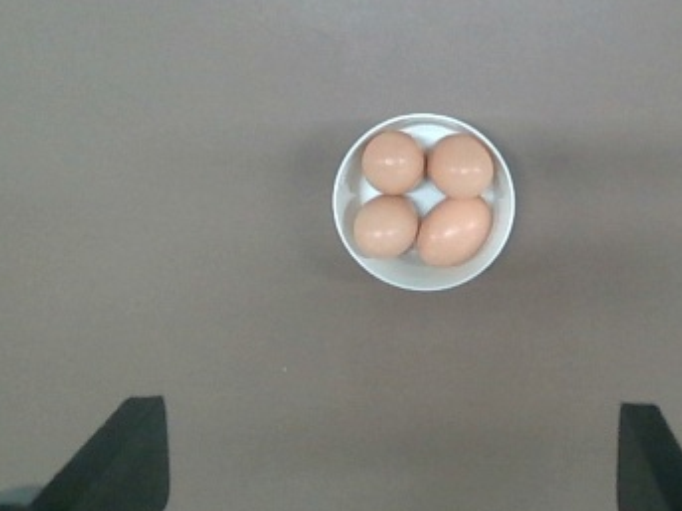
axial distance tip to the top egg @ (390, 158): 13.1 inches
axial distance tip to the bowl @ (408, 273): 13.7 inches
axial distance tip to the orange-brown egg @ (386, 227): 13.1 inches
L/R offset from the jaws to the orange-brown egg @ (386, 227): left 1.1 inches
the top egg @ (390, 158) left/right from fingers: left 1.0 inches
the top egg @ (390, 158) height off gripper centerline, wrist view: up 0.4 inches
